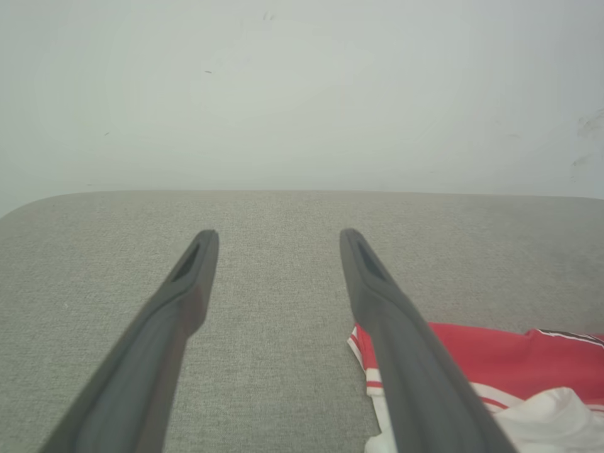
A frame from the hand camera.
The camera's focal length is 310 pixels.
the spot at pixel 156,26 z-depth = 20 in
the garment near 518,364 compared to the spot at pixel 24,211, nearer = the garment near 518,364
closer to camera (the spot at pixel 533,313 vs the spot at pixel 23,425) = the spot at pixel 23,425
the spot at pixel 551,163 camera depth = 28 in
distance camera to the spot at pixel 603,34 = 23 in
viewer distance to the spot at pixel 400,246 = 14 in
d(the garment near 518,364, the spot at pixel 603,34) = 29 in
